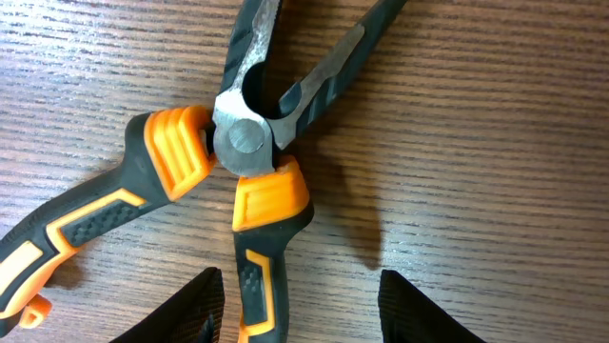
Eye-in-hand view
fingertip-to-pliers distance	5.6 cm
